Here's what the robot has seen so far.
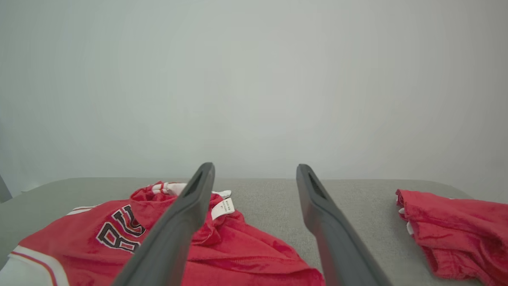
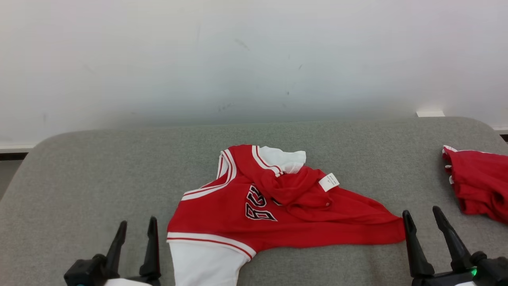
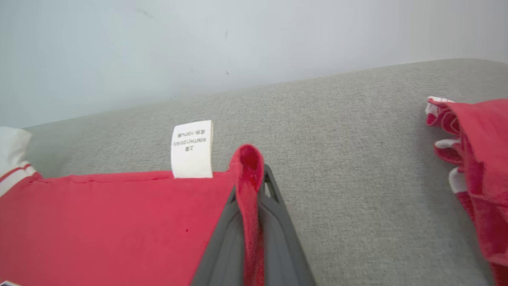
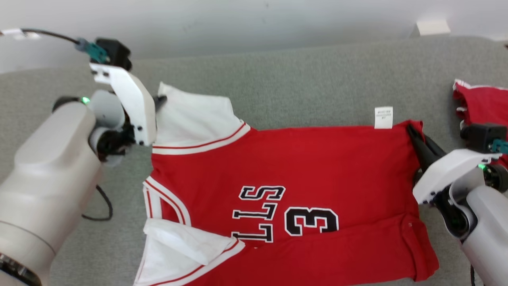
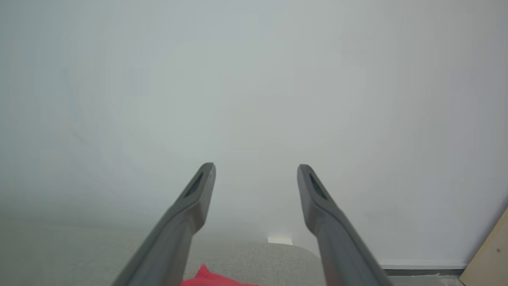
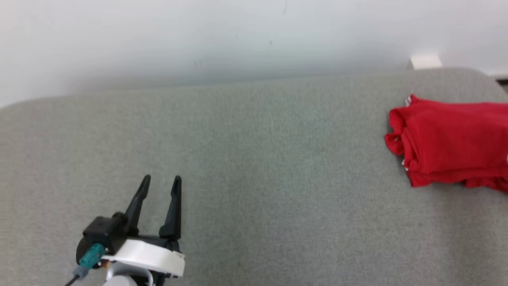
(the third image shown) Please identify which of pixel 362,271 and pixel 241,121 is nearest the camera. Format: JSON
{"result": "pixel 362,271"}
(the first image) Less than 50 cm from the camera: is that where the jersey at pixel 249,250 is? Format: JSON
{"result": true}
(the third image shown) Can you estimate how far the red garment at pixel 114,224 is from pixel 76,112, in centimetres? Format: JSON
{"result_cm": 75}
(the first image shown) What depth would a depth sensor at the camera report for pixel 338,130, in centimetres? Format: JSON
{"result_cm": 64}
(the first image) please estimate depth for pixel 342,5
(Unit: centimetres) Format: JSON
{"result_cm": 56}
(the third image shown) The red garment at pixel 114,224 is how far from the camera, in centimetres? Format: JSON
{"result_cm": 16}
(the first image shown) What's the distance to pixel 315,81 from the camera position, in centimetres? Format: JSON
{"result_cm": 62}
